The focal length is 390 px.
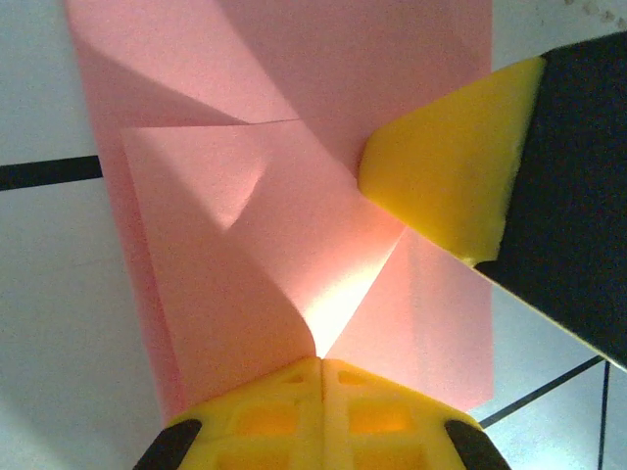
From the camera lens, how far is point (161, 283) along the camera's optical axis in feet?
0.248

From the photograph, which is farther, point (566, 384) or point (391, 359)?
point (566, 384)

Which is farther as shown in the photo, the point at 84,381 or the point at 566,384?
the point at 566,384

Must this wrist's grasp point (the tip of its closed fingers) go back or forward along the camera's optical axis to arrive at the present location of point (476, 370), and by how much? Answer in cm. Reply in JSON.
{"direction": "forward", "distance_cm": 3.1}

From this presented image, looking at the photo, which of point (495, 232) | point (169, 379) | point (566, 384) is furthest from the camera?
point (566, 384)

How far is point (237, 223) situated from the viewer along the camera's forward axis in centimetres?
8.0

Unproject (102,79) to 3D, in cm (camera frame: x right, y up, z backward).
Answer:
(-3.7, 2.7, -6.7)

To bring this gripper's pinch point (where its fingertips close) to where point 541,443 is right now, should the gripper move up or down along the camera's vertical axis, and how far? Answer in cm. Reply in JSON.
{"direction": "down", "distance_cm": 4.6}

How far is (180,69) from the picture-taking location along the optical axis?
72mm

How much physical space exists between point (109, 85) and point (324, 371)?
69 millimetres

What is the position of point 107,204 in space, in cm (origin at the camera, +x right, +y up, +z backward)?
(-3.8, 0.6, -7.1)

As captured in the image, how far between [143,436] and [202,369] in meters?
0.019

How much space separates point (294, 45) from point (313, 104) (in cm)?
1.2

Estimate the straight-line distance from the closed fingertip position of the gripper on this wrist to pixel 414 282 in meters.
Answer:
0.037

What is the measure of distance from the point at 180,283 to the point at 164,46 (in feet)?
0.146

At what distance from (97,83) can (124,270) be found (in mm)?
34

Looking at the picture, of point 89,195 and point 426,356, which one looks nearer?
point 89,195

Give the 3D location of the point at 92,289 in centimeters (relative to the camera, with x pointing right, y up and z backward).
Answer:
(-4.1, -1.0, -7.2)

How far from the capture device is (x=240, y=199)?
80 millimetres

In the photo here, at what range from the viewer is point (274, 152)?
0.269 ft

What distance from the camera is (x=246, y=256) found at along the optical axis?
0.270 ft

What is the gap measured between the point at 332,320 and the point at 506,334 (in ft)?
0.228

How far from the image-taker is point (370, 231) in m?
0.096

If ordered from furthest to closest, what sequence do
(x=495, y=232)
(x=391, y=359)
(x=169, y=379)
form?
(x=391, y=359) > (x=169, y=379) > (x=495, y=232)

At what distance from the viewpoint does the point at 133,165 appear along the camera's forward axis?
0.071 meters

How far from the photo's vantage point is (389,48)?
0.297ft

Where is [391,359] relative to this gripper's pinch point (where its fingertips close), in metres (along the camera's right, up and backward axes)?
(0.021, 0.000, -0.014)
